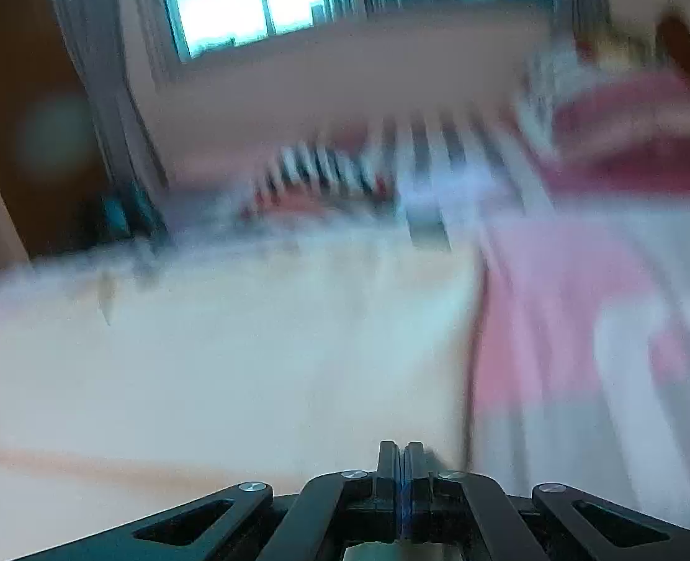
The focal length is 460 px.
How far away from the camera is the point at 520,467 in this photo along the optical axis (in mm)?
163

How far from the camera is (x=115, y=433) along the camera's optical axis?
231 mm

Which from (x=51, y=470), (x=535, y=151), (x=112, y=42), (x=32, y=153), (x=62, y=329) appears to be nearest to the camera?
(x=51, y=470)

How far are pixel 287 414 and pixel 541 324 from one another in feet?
0.458

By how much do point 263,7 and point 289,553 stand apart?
205.3 cm

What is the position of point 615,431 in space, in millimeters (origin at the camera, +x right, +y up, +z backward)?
(114, -62, -163)

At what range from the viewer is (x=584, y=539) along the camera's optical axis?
0.190 ft

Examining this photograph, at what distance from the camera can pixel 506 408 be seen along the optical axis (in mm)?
190

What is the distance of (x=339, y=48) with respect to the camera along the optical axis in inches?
63.88

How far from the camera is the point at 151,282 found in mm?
370

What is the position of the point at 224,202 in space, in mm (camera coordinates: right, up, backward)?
(-362, 238, -1349)

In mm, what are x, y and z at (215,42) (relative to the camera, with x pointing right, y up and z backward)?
(-581, 1032, -1755)

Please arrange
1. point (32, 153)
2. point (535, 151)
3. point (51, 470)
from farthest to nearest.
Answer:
point (32, 153)
point (535, 151)
point (51, 470)

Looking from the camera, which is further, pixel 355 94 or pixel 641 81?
pixel 355 94

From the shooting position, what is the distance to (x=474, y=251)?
303 mm

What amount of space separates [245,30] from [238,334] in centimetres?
188.3

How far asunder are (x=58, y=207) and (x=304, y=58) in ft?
4.697

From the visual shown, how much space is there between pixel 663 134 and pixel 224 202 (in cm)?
124.2

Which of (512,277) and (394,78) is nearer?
(512,277)

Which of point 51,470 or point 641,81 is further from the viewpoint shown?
point 641,81

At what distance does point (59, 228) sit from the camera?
2.106 meters

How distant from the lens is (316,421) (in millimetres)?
210
